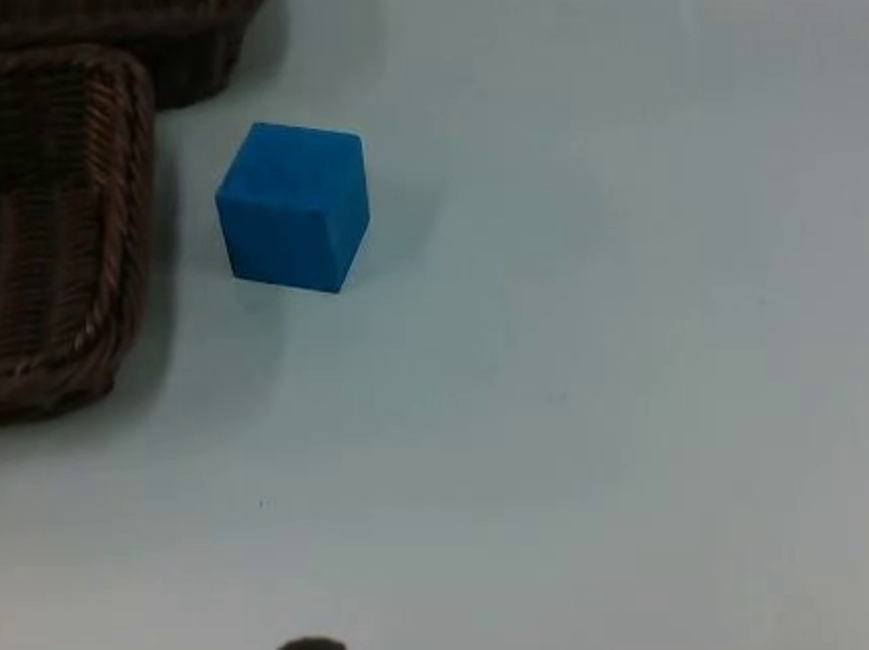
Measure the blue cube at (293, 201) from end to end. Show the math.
Actual size ≈ 6.6 cm
Edge pixels: (282, 283), (304, 129)
Apparent size = √((304 - 282)² + (283 - 129)²) = 156 px
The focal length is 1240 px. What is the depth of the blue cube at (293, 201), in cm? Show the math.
Distance from the camera = focal length · actual size / apparent size = 1240 · 6.6 / 156 = 52.5 cm
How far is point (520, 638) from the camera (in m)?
0.426
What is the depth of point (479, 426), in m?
0.486
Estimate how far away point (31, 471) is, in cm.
48.7
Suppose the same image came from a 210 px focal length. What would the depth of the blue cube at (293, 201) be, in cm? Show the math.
Distance from the camera = focal length · actual size / apparent size = 210 · 6.6 / 156 = 8.9 cm
